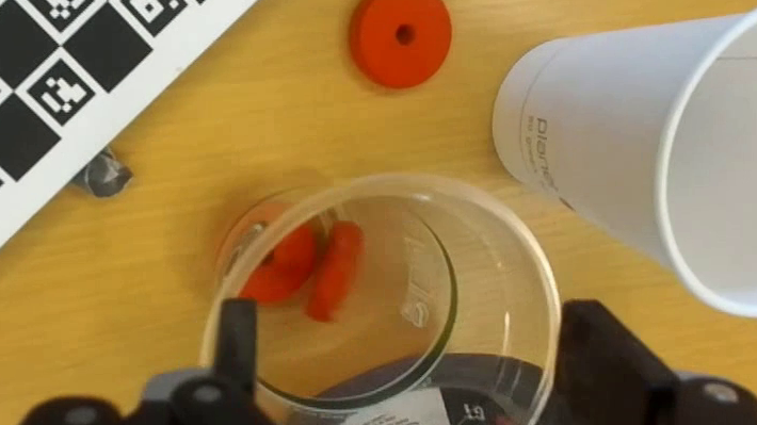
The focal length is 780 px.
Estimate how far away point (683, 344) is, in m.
0.35
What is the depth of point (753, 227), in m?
0.25
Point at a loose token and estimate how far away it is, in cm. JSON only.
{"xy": [401, 36], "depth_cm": 27.8}
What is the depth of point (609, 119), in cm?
22.0
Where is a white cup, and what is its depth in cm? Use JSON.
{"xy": [592, 132], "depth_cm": 23.0}
